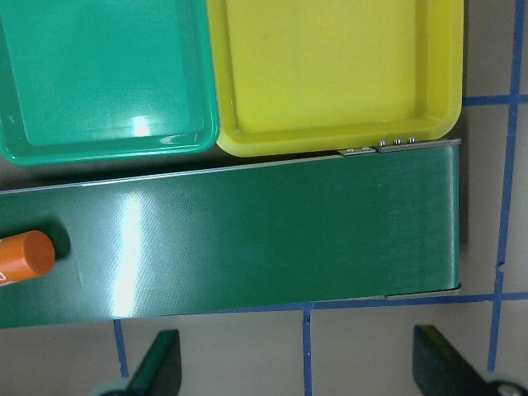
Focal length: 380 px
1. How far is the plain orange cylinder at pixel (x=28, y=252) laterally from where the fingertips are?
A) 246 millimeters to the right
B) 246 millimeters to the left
B) 246 millimeters to the left
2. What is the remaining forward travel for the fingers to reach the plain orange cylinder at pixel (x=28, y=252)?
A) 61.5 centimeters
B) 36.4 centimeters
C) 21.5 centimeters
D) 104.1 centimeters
C) 21.5 centimeters
